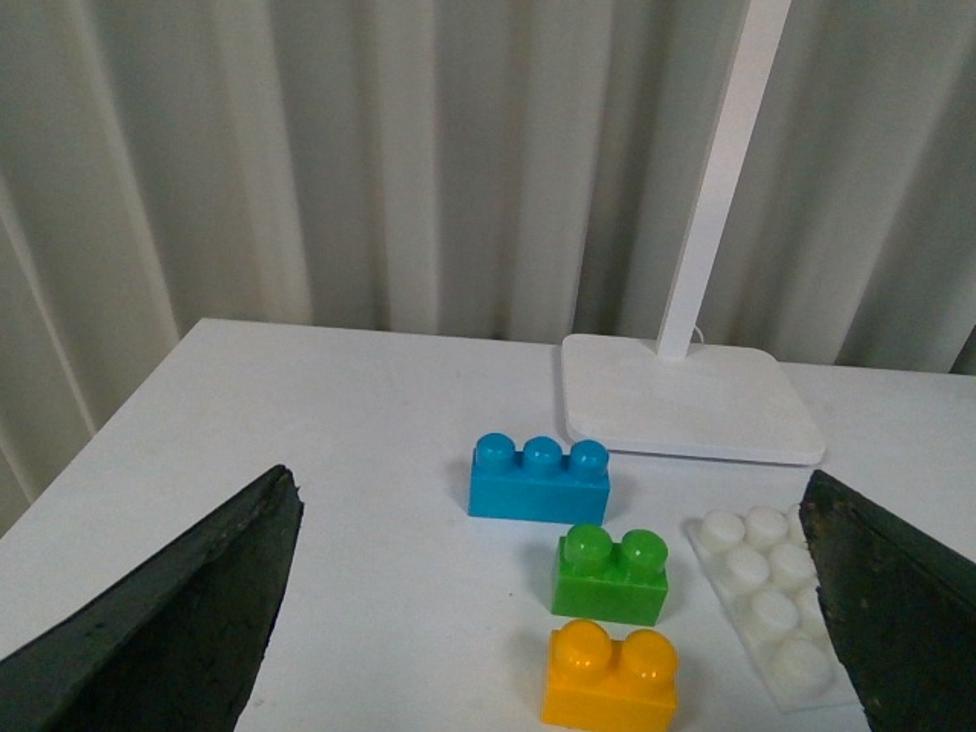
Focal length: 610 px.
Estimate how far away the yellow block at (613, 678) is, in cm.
29.8
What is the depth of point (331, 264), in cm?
69.6
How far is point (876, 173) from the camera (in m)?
0.585
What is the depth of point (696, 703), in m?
0.331
